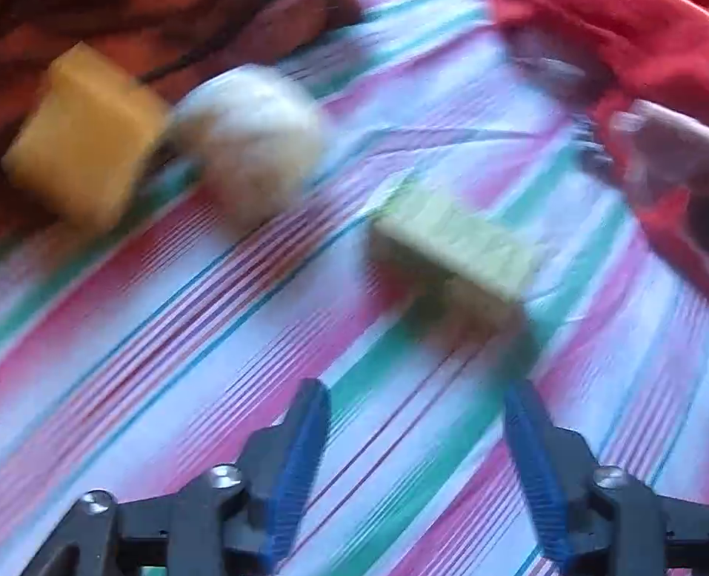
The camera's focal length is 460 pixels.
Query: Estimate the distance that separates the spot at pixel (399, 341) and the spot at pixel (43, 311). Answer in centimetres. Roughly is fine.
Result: about 16 centimetres
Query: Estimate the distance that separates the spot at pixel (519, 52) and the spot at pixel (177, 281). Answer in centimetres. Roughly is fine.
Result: about 26 centimetres
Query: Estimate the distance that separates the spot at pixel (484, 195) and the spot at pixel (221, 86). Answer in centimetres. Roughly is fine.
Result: about 13 centimetres
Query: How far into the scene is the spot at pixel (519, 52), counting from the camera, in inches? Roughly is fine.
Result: about 11 inches
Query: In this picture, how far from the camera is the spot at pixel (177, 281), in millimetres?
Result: about 183 millimetres
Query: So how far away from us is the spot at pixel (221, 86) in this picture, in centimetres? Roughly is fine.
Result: about 18 centimetres
